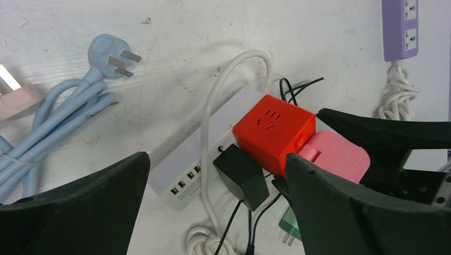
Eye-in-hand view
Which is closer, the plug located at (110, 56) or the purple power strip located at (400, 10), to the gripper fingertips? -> The plug.
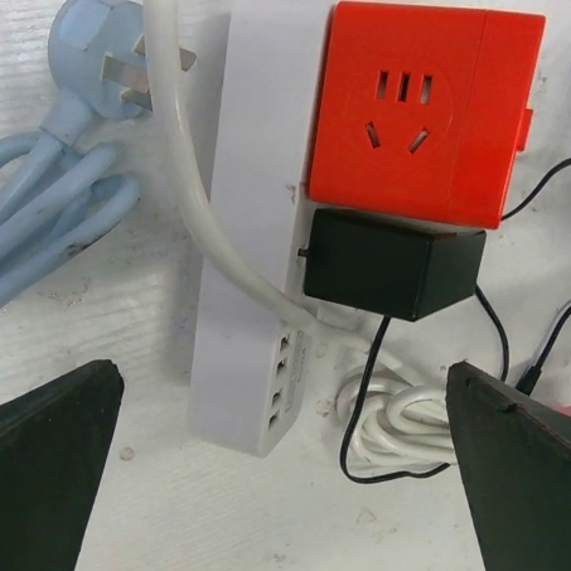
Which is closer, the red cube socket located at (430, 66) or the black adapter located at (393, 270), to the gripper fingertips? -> The black adapter.
